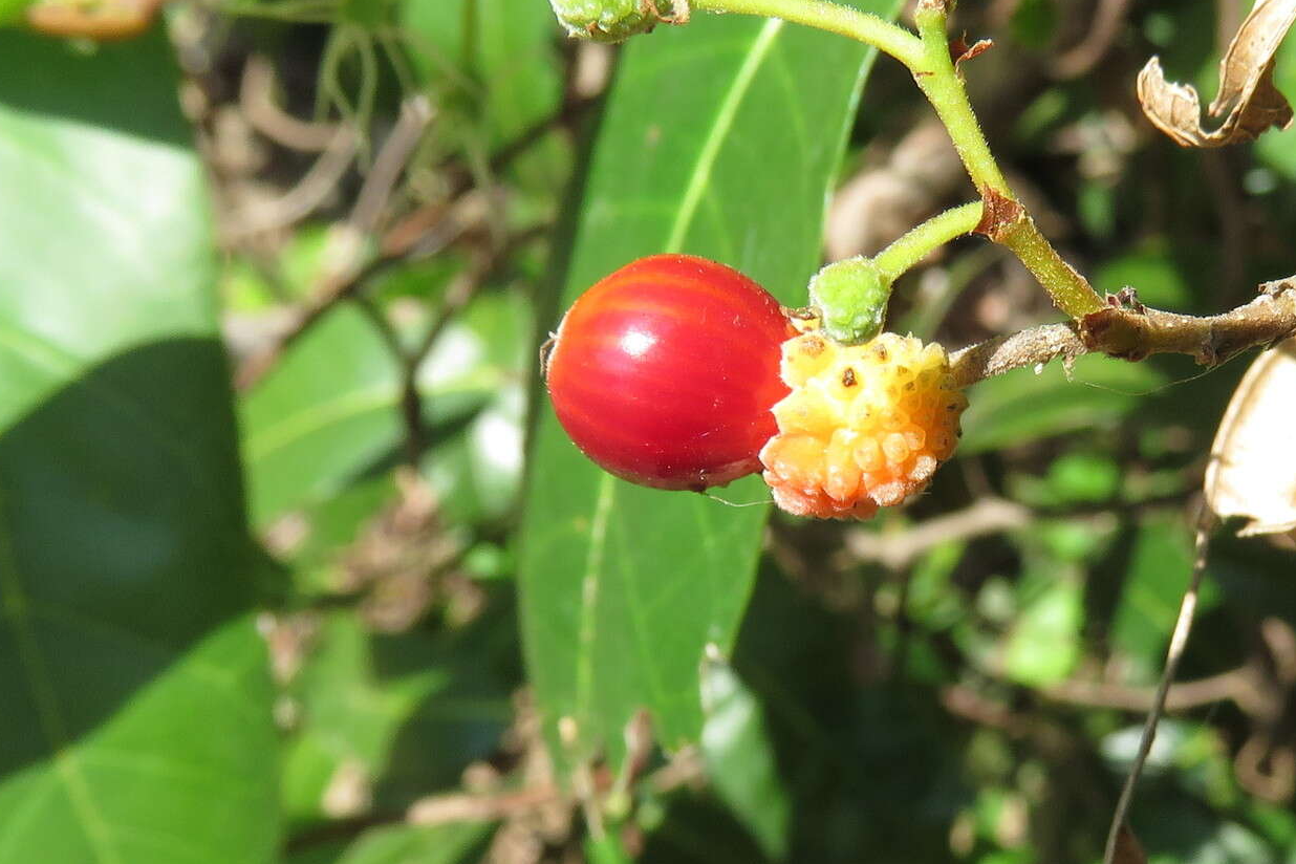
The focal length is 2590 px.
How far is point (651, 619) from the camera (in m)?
0.152
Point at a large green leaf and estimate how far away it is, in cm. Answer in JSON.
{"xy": [744, 206], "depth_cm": 15.2}
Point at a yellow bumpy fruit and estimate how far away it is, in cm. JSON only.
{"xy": [859, 425], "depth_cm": 10.8}
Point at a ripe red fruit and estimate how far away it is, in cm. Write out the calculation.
Pixel: (670, 371)
Opposite edges: (558, 414), (790, 328)
Size in the image = sqrt((790 - 558)^2 + (414 - 328)^2) = 247 px
True size: about 1.1 cm
Distance = focal length * true size / size in the image = 2590 * 1.1 / 247 = 11.5 cm
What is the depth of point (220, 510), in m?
0.194
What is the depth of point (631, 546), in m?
0.155
